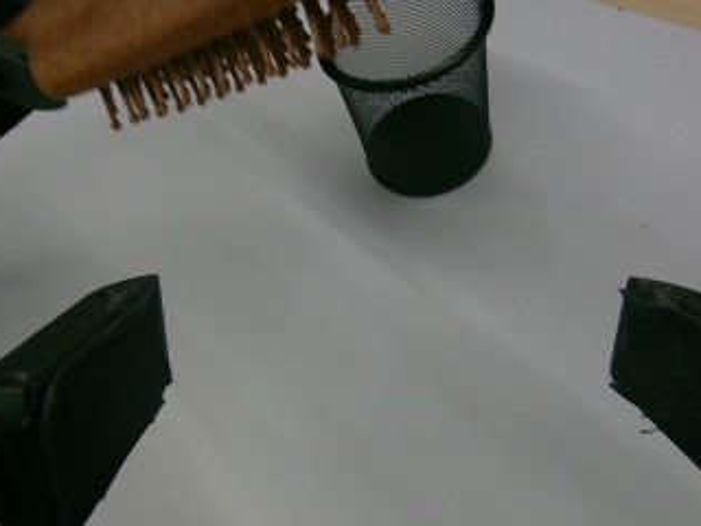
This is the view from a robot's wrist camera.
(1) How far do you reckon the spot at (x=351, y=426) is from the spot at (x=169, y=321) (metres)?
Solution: ~0.145 m
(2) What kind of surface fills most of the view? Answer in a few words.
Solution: A plain white surface
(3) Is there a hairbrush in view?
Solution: Yes, part of a wooden hairbrush is visible at the top left.
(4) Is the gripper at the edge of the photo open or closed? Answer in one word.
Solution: Open
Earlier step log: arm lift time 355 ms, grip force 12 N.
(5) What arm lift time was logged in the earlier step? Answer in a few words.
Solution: 355 ms
